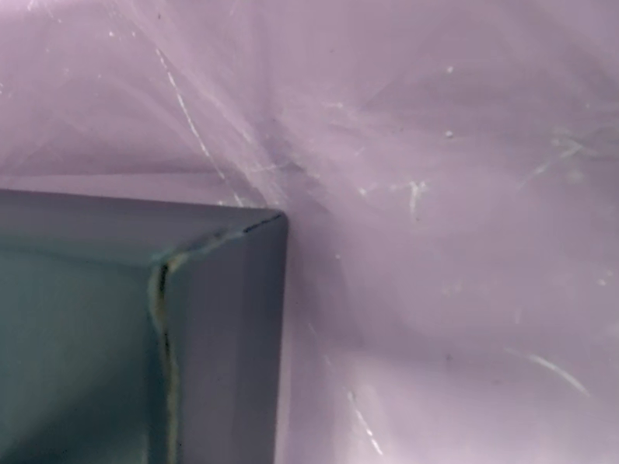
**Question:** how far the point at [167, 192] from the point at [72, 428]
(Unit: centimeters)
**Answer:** 8

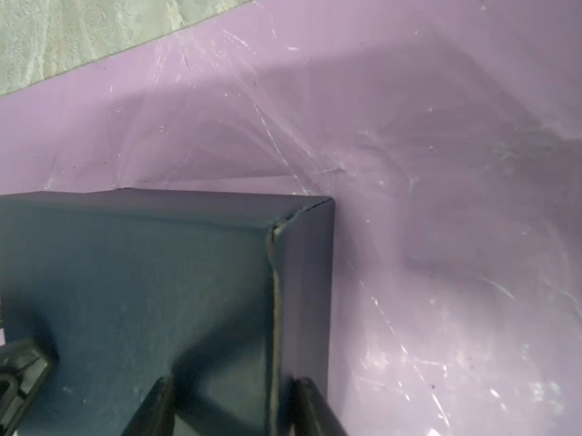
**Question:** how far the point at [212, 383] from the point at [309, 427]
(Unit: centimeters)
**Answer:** 3

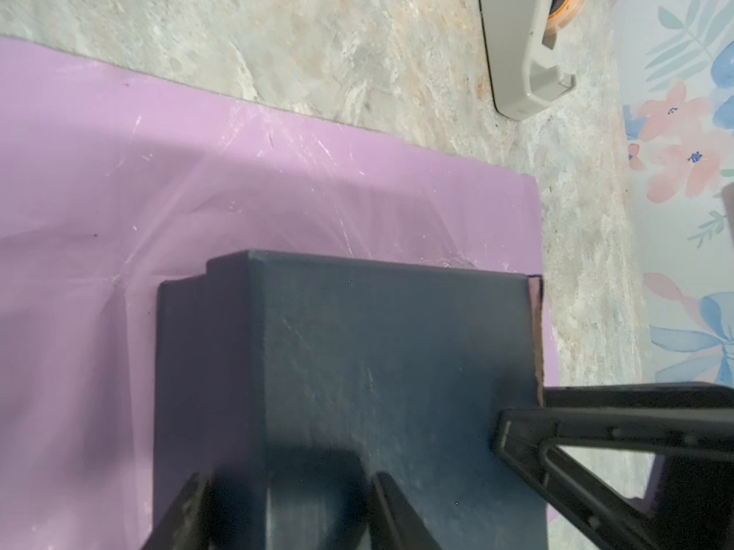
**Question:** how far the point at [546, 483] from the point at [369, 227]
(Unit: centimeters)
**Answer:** 13

